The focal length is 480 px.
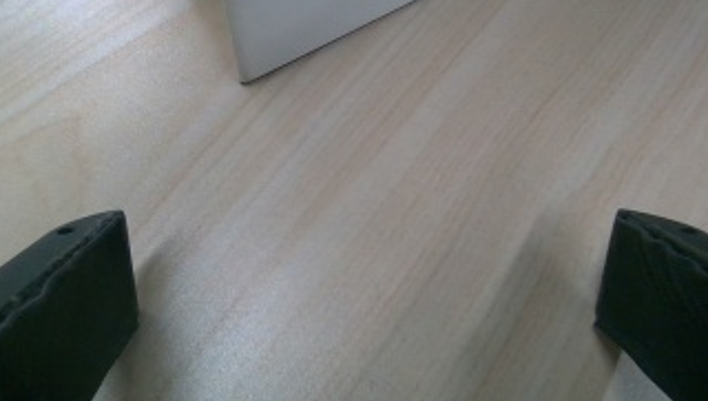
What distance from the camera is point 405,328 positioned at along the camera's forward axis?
98 millimetres

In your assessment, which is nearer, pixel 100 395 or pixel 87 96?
pixel 100 395

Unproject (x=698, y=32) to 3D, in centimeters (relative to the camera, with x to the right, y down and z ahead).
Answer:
(9.6, -4.7, 14.1)

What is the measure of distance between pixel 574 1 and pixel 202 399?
0.14 metres

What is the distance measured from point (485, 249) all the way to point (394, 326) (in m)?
0.03

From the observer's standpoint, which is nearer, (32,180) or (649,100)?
(32,180)

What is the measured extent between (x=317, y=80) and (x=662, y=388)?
0.10m

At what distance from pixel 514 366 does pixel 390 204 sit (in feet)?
0.14

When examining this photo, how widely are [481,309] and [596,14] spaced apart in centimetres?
9.6

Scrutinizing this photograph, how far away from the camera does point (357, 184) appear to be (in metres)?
0.11

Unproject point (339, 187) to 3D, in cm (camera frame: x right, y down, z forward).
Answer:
(-0.4, -0.3, 11.1)

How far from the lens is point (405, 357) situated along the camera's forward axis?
0.313 feet

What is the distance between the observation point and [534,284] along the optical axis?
10.4 centimetres

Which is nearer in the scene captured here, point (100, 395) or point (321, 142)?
point (100, 395)

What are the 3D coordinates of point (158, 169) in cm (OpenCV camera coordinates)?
(-4.6, -0.7, 11.0)

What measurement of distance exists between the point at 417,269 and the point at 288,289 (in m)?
0.03

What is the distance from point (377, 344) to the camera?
9.6 centimetres

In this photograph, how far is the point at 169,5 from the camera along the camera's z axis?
0.437 ft

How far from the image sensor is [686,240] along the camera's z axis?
0.07m

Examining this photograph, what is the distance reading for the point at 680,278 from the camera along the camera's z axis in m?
0.07

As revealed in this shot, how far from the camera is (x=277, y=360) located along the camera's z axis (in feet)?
0.31
